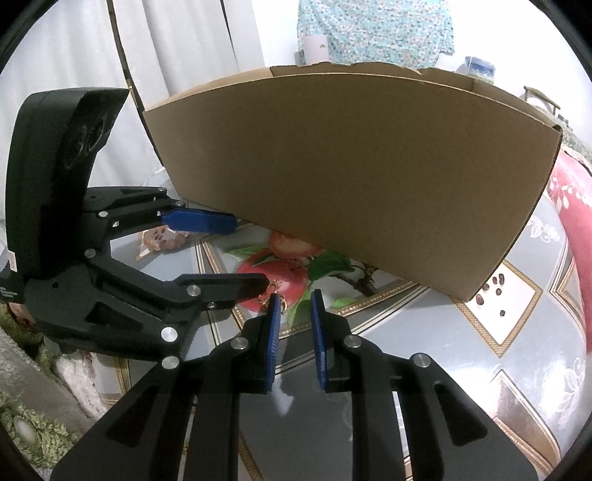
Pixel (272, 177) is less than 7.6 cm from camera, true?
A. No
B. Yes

A

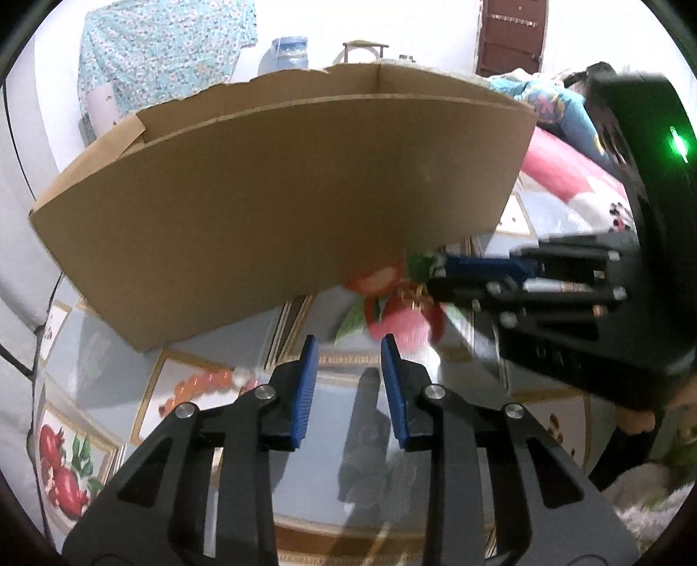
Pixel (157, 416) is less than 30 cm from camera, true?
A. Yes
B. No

A

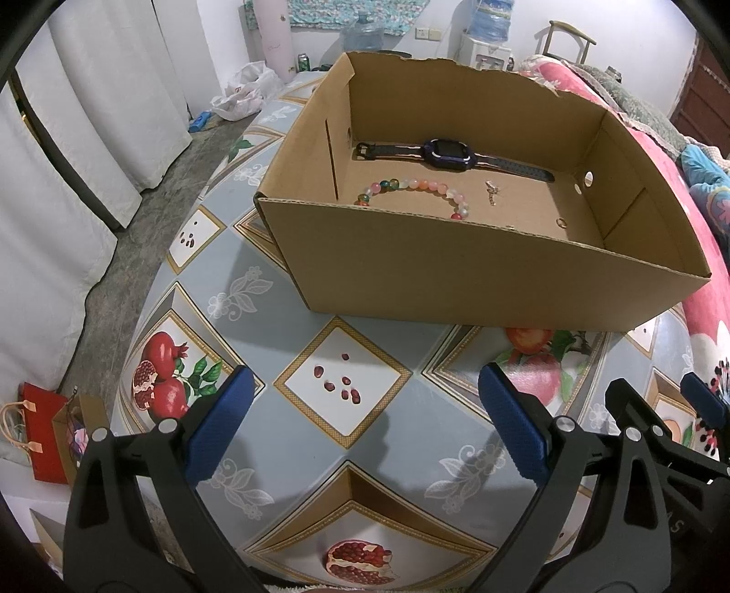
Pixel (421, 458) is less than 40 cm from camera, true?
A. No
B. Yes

B

